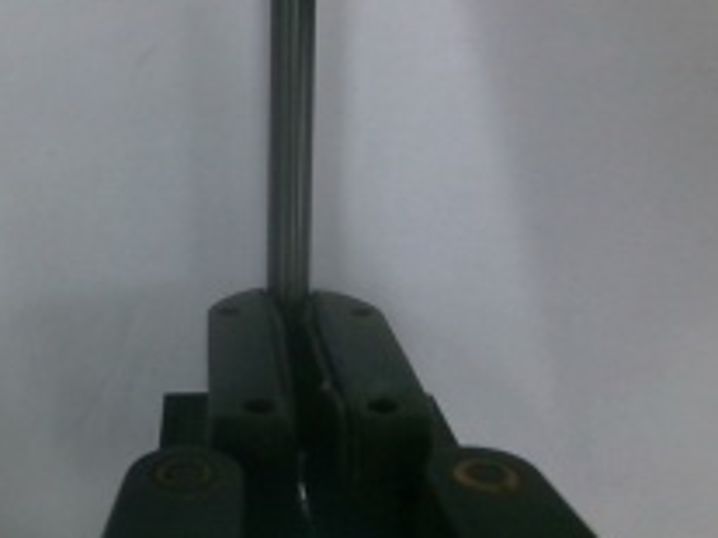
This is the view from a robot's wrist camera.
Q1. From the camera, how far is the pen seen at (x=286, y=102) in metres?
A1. 0.107 m.

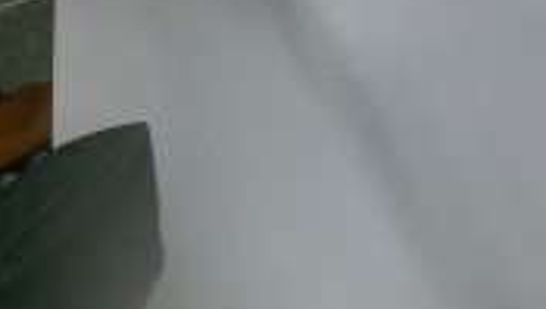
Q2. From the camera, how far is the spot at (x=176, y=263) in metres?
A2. 0.225 m.

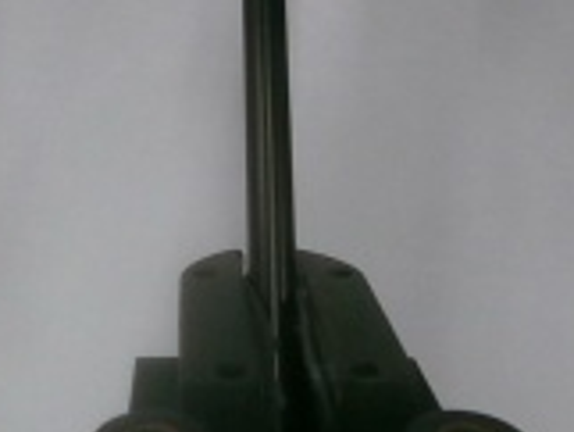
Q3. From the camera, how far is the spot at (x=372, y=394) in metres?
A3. 0.079 m.

